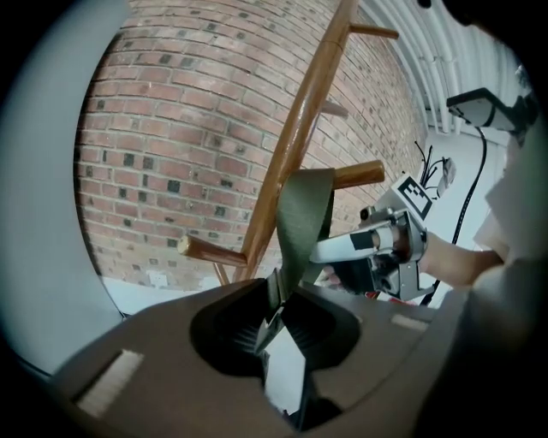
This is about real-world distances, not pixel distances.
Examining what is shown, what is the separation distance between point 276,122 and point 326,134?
0.782ft

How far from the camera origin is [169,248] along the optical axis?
1.461ft

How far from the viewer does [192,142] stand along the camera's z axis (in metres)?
0.33

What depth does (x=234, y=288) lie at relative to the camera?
0.260ft

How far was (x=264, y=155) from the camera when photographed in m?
0.43

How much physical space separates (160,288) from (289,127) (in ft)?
2.82

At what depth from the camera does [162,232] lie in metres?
0.41

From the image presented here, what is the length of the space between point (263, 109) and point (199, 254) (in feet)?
1.56

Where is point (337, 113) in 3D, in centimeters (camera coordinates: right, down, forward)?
(9.6, -15.4, 14.6)

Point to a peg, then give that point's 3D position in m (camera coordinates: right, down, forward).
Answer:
(355,175), at (0.074, -0.038, 0.100)

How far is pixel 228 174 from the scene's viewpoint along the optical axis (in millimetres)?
420

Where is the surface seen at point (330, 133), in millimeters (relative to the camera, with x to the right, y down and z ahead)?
(259, -375, 482)

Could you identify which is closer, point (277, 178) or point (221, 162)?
point (277, 178)

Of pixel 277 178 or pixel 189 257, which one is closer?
pixel 277 178

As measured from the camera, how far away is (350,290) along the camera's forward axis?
0.513ft

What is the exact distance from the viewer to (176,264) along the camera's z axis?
0.49 meters

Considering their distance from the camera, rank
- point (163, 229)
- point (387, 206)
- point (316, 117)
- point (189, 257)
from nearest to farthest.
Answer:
1. point (316, 117)
2. point (387, 206)
3. point (163, 229)
4. point (189, 257)

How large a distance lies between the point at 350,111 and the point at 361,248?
2.308ft
